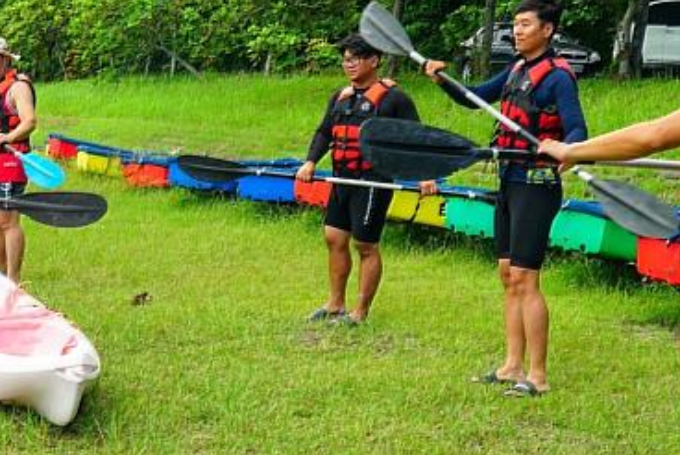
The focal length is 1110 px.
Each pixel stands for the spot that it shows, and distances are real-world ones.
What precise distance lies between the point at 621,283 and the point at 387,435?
383 cm

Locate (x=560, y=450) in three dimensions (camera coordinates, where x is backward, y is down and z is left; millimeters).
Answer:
(-4804, 935, -923)

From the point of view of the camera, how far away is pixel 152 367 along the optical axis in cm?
574

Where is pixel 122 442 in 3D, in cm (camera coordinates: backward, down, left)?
(-460, 89, 90)

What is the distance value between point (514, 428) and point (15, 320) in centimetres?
248

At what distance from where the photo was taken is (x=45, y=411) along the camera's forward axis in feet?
15.3

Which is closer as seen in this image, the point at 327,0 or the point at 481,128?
the point at 481,128

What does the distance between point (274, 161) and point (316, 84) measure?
8091 millimetres

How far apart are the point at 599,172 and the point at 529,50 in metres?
4.47

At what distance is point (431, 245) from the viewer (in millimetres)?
9856

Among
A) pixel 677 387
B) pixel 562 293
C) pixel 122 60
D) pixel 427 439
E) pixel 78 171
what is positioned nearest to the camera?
pixel 427 439

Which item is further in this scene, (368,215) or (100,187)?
(100,187)

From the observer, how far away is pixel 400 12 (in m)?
17.4

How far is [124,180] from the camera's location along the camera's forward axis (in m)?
13.8

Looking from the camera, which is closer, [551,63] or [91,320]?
[551,63]

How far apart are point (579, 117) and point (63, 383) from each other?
2.69 metres

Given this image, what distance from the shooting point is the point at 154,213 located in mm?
11643

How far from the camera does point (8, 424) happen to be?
15.3 ft

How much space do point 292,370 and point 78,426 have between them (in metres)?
1.34

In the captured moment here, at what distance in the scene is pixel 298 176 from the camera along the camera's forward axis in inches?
264

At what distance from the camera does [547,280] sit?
856 centimetres

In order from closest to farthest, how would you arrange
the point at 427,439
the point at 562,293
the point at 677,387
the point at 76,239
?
the point at 427,439, the point at 677,387, the point at 562,293, the point at 76,239

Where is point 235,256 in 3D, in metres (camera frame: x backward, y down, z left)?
(-9.31, 0.24, 0.88)
